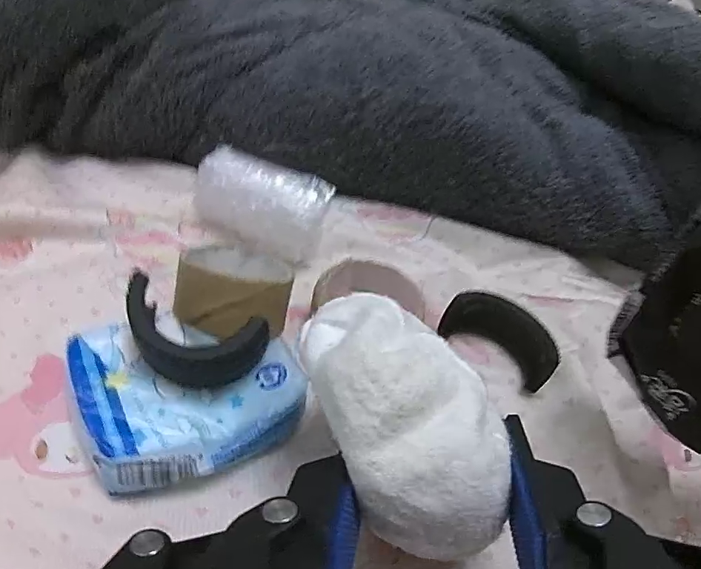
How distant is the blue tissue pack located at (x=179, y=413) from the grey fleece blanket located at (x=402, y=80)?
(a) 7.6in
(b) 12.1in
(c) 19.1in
a
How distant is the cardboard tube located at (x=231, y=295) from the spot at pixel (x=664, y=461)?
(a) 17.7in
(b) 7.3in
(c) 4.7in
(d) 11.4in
b
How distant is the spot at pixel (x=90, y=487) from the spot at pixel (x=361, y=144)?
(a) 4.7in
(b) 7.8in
b
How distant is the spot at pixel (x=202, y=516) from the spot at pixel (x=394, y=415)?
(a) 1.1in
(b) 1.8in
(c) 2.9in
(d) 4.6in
c
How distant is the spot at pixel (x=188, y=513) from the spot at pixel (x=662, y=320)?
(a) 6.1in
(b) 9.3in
a
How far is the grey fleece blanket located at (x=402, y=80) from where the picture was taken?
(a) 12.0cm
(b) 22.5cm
b
